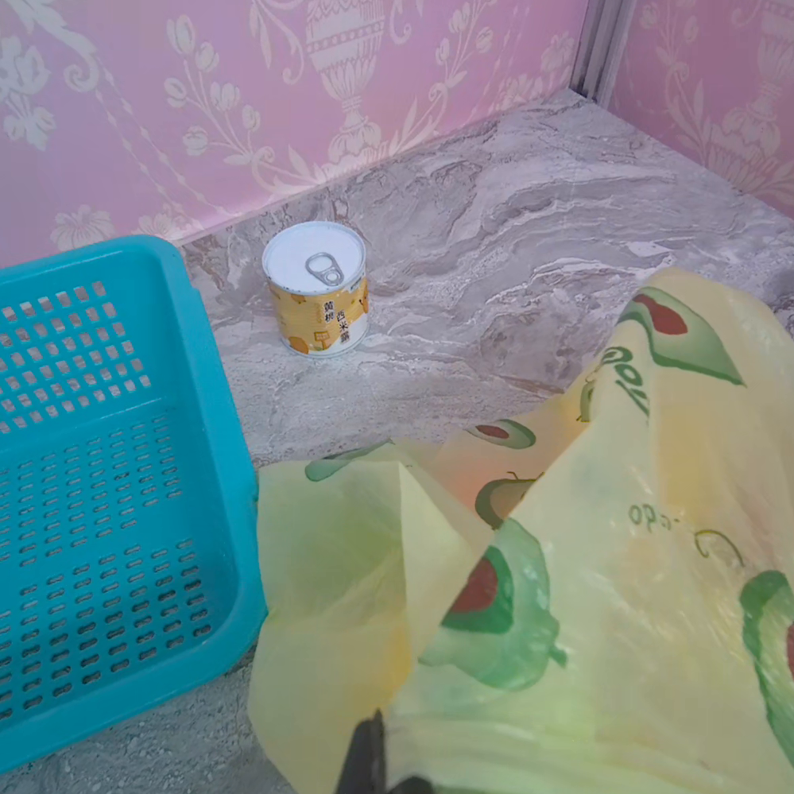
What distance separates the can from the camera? approx. 38.8 centimetres
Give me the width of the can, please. approx. 6.7 centimetres
